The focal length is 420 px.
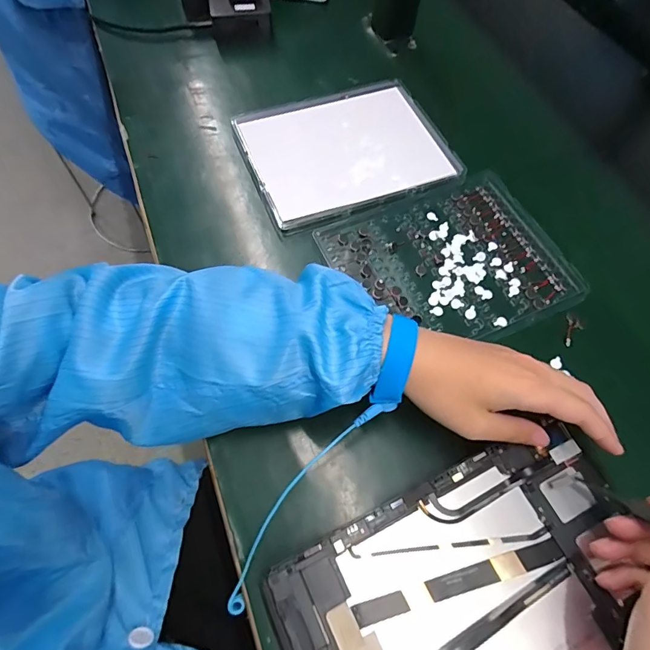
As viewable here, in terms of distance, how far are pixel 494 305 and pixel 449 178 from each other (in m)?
0.150

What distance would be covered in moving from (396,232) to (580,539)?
290 mm

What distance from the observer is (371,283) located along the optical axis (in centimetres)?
39.7

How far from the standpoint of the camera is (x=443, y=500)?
0.289 m

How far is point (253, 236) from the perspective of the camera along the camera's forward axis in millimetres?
416

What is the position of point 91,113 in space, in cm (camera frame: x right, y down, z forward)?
(-50.6, -45.8, 90.8)

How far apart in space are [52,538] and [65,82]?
92.7 centimetres

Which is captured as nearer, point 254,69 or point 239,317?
point 239,317

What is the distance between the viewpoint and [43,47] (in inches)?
30.15

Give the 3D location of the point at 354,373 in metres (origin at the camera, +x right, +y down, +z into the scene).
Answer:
(0.019, 0.030, 0.265)

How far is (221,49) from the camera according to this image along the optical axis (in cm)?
53.8

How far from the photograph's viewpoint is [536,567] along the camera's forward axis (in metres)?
0.272

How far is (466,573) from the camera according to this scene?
10.62 inches

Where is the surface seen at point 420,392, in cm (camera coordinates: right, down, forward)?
(6.4, 4.5, 28.1)

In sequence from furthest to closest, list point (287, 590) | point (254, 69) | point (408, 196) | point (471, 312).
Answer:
point (254, 69) → point (408, 196) → point (471, 312) → point (287, 590)

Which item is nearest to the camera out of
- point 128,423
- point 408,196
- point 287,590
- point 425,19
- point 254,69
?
point 287,590

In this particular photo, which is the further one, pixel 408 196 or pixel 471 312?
pixel 408 196

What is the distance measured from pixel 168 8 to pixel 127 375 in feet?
1.832

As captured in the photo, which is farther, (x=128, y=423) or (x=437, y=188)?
(x=437, y=188)

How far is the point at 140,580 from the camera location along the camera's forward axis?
1.281 feet

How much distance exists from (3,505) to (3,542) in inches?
0.91

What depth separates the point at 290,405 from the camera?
0.293 m

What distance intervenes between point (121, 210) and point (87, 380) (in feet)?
4.664
